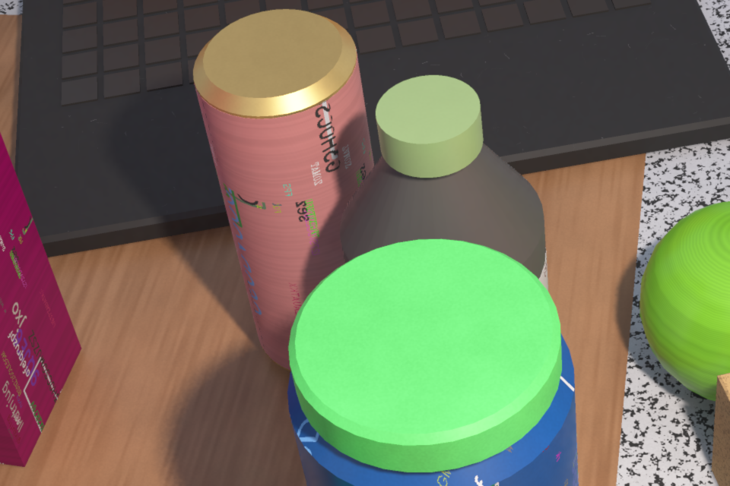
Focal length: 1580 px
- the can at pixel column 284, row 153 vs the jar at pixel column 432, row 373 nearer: jar
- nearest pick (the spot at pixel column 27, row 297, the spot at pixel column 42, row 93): spot at pixel column 27, row 297
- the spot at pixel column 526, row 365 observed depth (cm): 39
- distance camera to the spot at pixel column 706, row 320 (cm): 51
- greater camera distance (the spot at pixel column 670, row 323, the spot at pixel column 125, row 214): spot at pixel column 125, row 214
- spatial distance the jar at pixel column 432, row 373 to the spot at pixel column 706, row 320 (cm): 15
